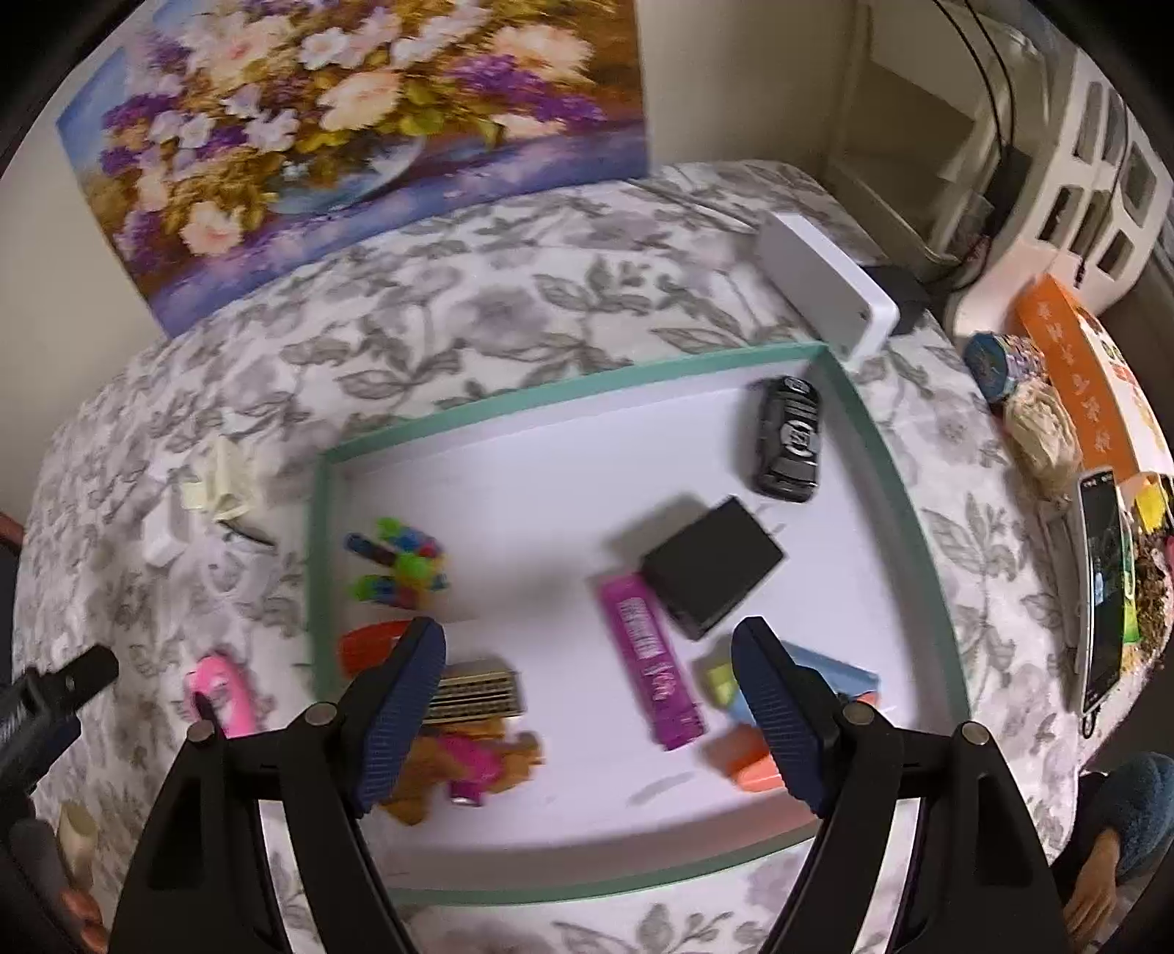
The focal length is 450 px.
If you subtract the horizontal image position of the toy car from that of the orange bottle at pixel (370, 643), measured from the left edge, is the result positive?
No
Moving your eyes upward from the bottom of the picture, which do you hit first: the toy car or the orange bottle at pixel (370, 643)?
The orange bottle
Suppose the image is mirrored so that its top and bottom trade places. Is the toy car then on the right or left side?
Right
If the picture loses rows of pixels from its bottom, does the purple tube outlast the toy car?
No
Pushing the white tray at pixel (873, 448) from its right side in the image, would it travel toward the middle or the edge of the photo?
The middle
To blur out the orange bottle at pixel (370, 643) for privacy, which half of the image should I blur, left or right?
Left
